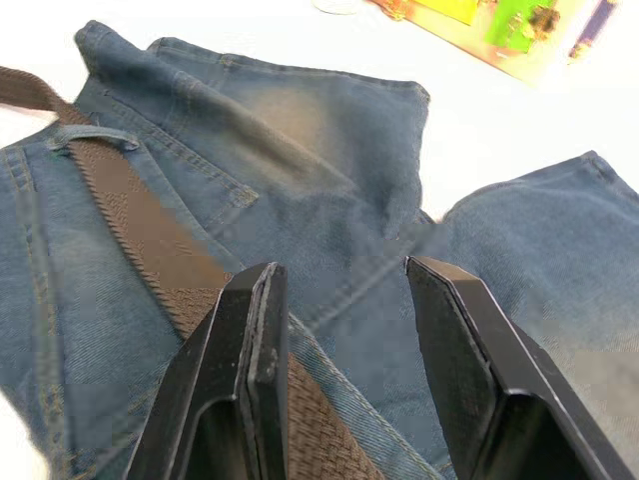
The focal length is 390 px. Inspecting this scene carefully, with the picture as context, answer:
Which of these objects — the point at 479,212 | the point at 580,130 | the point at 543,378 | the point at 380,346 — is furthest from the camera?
the point at 580,130

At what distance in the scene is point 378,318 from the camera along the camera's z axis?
0.594ft

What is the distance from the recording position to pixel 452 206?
24.1 centimetres

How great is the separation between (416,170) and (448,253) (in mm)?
70

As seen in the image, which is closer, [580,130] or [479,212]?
[479,212]

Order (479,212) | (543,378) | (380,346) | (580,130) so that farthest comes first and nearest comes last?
(580,130) → (479,212) → (380,346) → (543,378)

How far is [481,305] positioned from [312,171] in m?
0.194

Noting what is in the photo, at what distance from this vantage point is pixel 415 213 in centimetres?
22.8

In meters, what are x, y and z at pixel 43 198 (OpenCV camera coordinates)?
(-0.150, -0.020, 0.210)

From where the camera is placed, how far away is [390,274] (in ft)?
0.648

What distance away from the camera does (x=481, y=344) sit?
0.207 feet

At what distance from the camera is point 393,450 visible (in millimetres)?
135

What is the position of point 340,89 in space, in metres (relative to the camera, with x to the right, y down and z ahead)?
(0.019, -0.126, 0.335)

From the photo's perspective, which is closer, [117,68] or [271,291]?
[271,291]

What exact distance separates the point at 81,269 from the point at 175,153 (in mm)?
107

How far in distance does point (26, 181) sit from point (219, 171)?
106mm

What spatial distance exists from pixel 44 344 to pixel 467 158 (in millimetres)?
286

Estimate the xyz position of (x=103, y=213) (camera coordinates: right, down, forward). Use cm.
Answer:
(-11.4, -1.2, 20.6)

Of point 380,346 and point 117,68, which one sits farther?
point 117,68

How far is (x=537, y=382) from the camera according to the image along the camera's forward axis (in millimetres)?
58

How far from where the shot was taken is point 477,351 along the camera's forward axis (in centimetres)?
6.3

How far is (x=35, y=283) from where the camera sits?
0.169 meters

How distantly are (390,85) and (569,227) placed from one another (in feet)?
0.624
